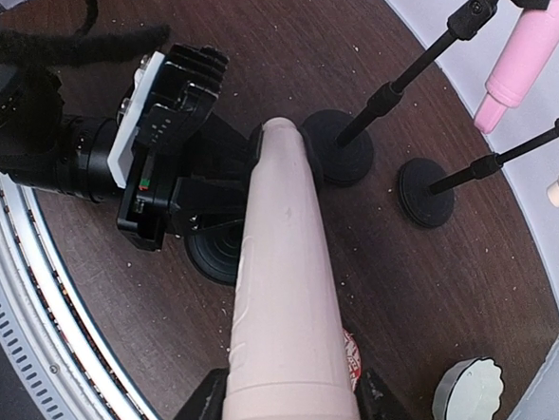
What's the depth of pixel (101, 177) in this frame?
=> The depth is 179 millimetres.
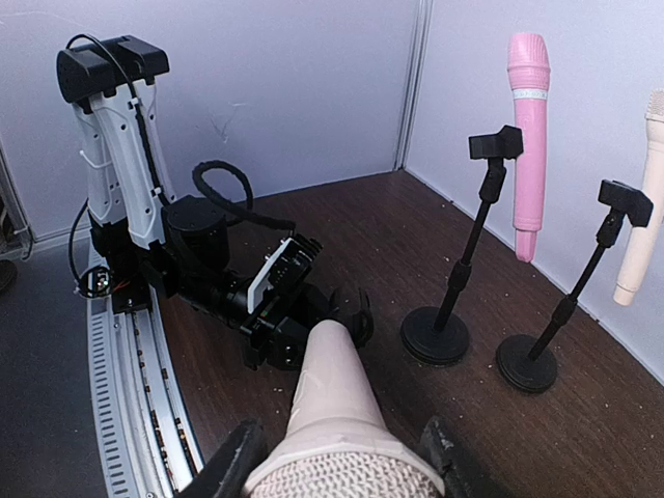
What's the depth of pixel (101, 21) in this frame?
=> The depth is 452 millimetres.
